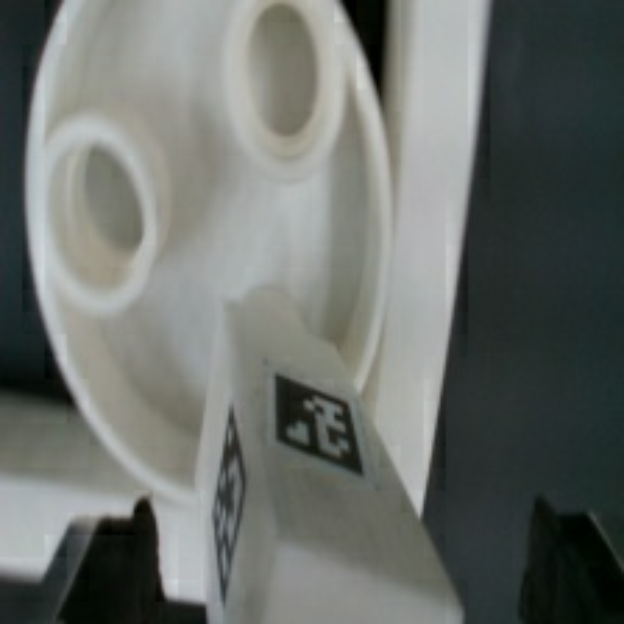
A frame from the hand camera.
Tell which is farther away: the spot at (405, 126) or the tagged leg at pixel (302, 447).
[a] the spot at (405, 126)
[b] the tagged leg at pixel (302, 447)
a
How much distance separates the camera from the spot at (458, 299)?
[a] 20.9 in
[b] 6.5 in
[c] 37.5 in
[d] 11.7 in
b
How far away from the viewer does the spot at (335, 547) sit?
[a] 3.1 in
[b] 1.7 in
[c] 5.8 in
a
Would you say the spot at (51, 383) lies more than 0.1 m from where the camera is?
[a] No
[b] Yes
b
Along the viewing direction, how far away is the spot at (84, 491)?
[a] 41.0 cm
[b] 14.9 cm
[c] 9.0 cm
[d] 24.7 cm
b
